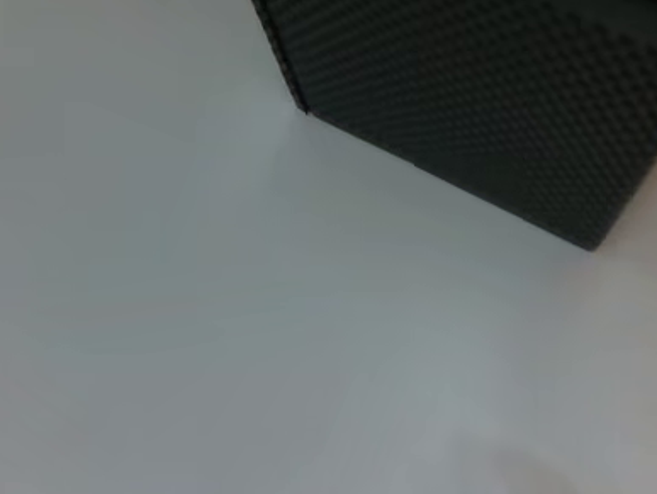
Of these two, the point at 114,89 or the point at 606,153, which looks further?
the point at 114,89

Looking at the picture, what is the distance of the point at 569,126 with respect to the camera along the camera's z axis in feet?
0.51

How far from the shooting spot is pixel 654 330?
20.7 cm

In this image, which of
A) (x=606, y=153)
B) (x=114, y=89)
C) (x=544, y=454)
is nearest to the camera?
(x=606, y=153)

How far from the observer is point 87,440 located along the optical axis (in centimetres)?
21.4

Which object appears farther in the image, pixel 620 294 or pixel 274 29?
pixel 620 294

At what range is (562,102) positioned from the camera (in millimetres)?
146

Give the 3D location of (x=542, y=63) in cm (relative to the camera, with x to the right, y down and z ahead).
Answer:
(2.8, -2.4, 13.8)

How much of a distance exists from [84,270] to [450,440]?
0.09 m

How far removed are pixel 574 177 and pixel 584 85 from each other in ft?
0.13

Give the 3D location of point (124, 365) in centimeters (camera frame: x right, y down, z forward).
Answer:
(-4.3, 2.5, 21.7)

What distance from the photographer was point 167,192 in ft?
0.74

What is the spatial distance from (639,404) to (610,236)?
34 millimetres

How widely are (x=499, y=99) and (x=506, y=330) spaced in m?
0.07

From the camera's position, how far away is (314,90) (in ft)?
0.67

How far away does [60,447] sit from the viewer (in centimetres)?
21.5

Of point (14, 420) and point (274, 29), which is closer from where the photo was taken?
point (274, 29)

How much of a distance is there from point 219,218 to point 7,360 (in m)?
0.05

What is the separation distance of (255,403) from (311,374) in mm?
13

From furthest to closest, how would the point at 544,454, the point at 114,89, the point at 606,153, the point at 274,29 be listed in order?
the point at 114,89 > the point at 544,454 > the point at 274,29 > the point at 606,153

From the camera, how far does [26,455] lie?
0.705 feet

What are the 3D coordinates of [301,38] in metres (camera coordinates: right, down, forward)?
(-0.005, -0.036, 0.177)

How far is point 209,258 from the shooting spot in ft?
0.72
